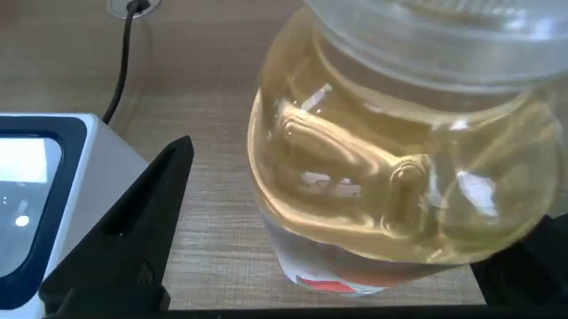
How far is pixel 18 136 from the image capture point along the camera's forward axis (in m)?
0.153

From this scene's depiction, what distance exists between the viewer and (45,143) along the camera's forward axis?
0.151 m

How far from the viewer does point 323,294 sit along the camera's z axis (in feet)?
0.553

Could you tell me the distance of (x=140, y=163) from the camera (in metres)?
0.192

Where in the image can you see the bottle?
(399, 168)
